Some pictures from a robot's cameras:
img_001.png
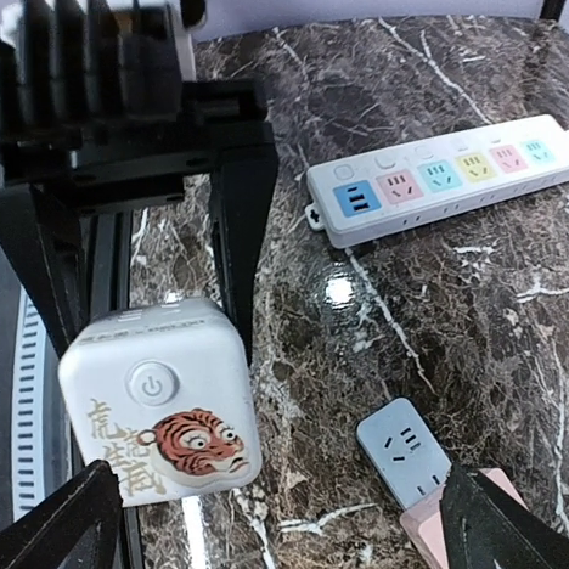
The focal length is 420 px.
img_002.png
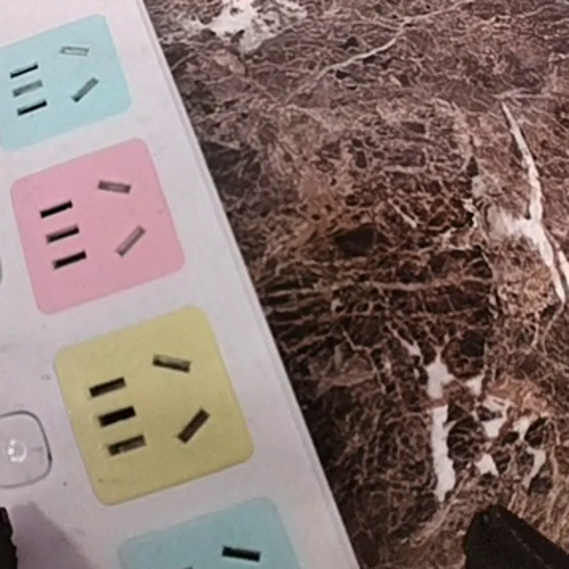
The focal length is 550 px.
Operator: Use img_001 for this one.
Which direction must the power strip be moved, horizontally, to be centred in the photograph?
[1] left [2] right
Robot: 1
